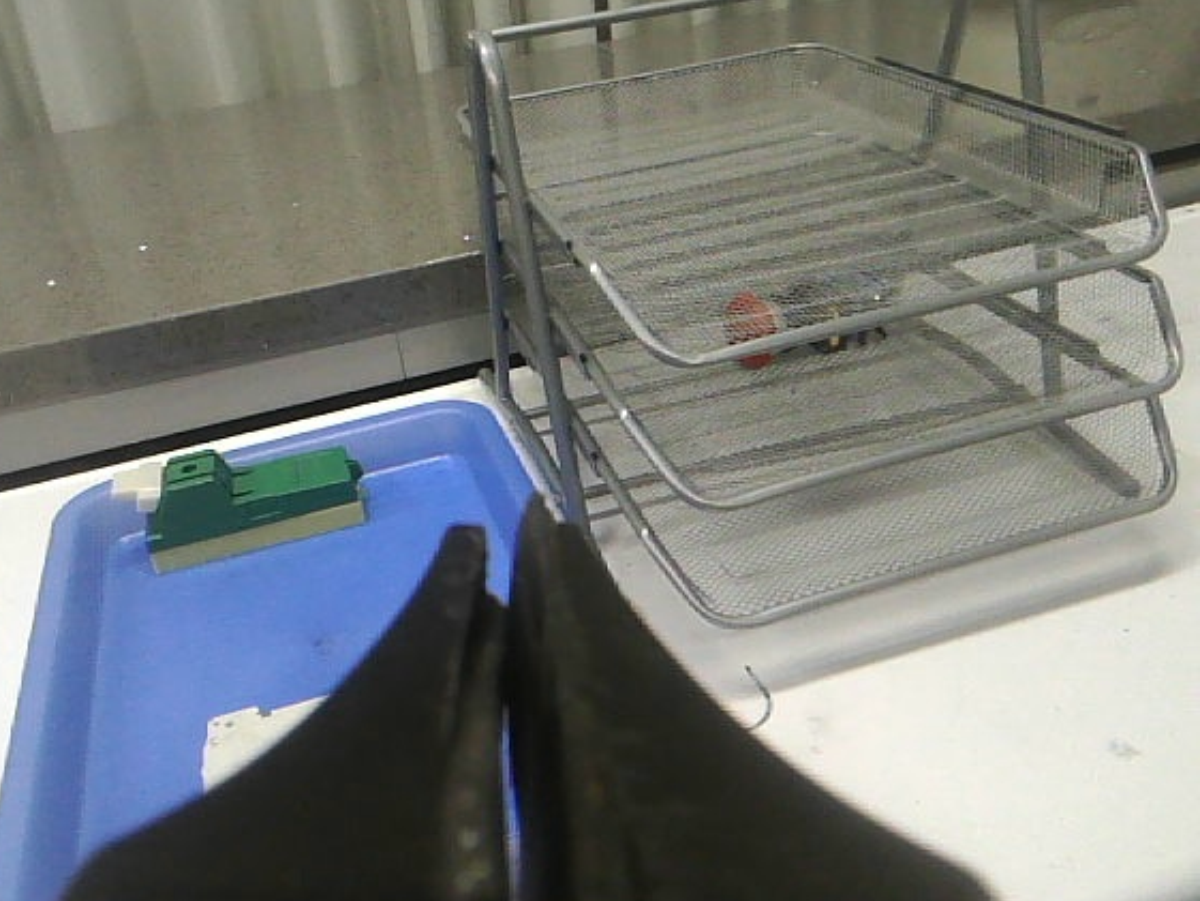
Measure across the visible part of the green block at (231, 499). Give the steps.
Physical size ≈ 11.7 cm
Opposite edges: (149, 518), (360, 471)
Apparent size = sqrt((360 - 149)^2 + (518 - 471)^2) = 216 px
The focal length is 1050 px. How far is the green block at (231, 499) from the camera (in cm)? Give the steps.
Depth = focal length * physical size / apparent size = 1050 * 11.7 / 216 = 56.9 cm
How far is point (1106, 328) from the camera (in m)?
0.502
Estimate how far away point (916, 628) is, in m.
0.484
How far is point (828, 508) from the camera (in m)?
0.564
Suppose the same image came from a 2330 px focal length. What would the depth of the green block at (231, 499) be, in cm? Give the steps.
Depth = focal length * physical size / apparent size = 2330 * 11.7 / 216 = 126.2 cm
